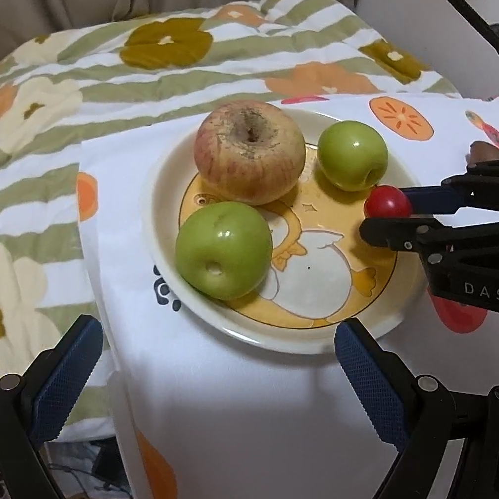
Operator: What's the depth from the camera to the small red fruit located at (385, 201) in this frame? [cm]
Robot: About 16.5 centimetres from the camera.
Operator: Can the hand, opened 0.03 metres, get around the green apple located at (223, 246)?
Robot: no
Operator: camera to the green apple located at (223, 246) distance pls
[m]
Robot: The depth is 0.149 metres.
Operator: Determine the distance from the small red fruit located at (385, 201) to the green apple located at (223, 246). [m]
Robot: I'd say 0.103 metres.
